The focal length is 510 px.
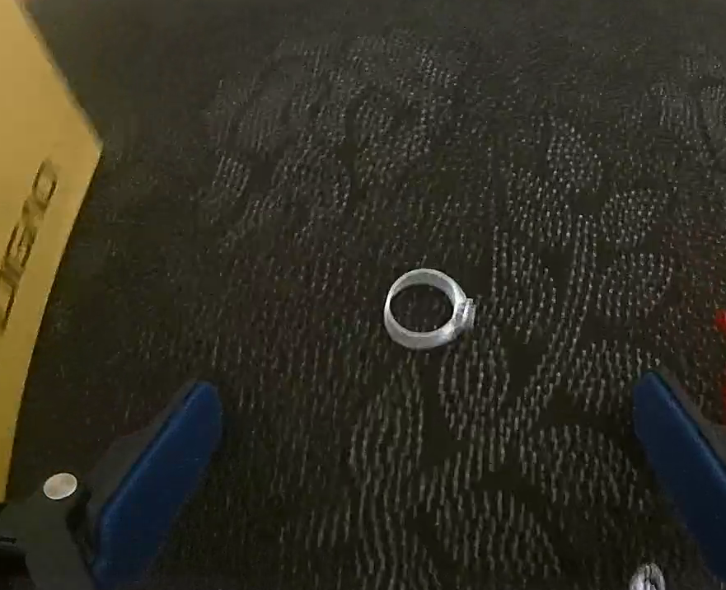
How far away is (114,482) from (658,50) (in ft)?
0.74

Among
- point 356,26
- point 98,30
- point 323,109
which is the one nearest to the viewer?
point 323,109

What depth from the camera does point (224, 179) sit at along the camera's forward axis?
0.15 metres

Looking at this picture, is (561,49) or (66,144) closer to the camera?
(66,144)

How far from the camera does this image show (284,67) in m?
0.18

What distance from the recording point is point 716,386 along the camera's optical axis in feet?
0.34

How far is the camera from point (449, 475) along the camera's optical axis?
0.353 ft

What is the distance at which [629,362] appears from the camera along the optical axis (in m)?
0.11

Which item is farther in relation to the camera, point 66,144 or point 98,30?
point 98,30

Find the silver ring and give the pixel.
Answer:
(425, 311)

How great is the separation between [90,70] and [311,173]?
0.465 ft

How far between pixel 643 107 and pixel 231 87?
151mm

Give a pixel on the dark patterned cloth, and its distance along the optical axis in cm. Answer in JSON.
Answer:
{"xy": [504, 128], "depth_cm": 15.0}

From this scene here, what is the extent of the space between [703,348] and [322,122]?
135 mm

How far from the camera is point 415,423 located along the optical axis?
0.11 metres

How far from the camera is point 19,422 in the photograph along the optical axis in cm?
12.3

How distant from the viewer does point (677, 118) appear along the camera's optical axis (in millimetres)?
145

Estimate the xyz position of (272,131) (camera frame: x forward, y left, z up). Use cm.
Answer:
(16.0, 3.1, 5.3)

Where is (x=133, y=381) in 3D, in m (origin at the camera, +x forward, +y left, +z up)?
(0.126, 0.062, -0.025)
